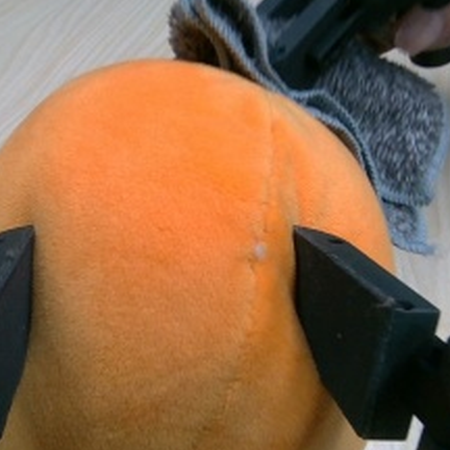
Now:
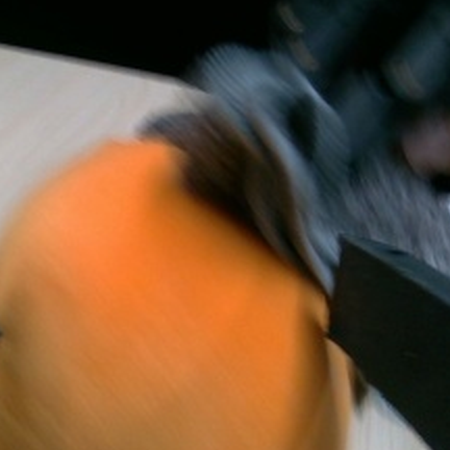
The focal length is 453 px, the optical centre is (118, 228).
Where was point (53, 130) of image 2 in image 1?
[113, 44]
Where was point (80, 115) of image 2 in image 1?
[139, 27]
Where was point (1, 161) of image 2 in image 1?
[63, 78]
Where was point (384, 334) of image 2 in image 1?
on the gripper
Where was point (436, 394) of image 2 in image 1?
on the gripper
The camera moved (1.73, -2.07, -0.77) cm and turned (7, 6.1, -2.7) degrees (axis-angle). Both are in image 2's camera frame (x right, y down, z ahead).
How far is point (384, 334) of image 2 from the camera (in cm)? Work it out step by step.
Match in image 1: it moves with the camera, so can't triangulate
Depth by eye ≈ 7.9 cm
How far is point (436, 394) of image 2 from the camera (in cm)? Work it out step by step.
Match in image 1: it moves with the camera, so can't triangulate
Depth by eye ≈ 6.7 cm
